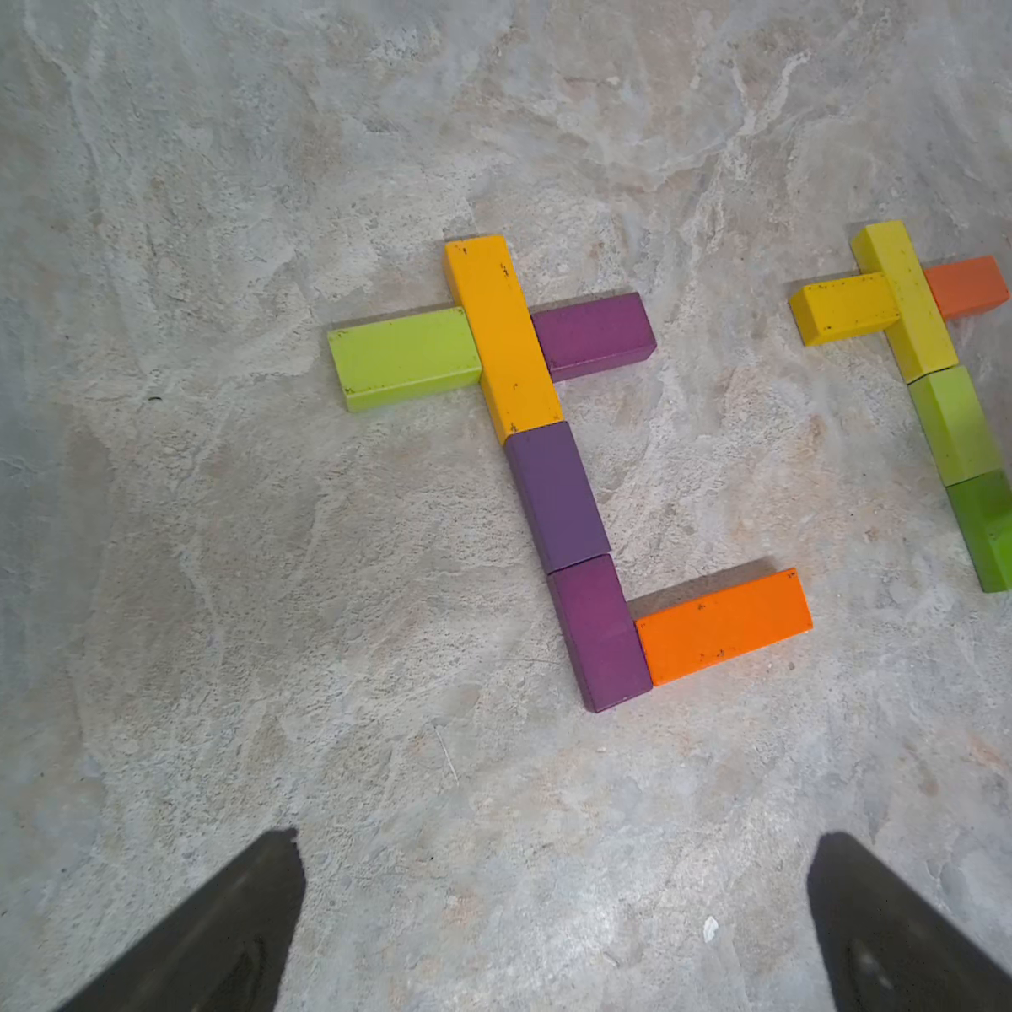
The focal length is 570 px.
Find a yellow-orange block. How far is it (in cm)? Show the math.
Position in the image: (502, 338)
Edges: (468, 239), (532, 429)
Apparent span = √((532 − 468)² + (429 − 239)²) = 200 px
Actual span ≈ 8.9 cm
Distance = focal length × actual span / apparent span = 570 × 8.9 / 200 = 25.4 cm
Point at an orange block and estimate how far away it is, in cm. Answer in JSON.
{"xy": [966, 286], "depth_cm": 33.8}
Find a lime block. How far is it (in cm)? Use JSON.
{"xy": [955, 421], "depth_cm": 31.5}
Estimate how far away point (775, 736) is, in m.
0.265
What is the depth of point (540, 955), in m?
0.222
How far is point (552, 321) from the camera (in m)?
0.263
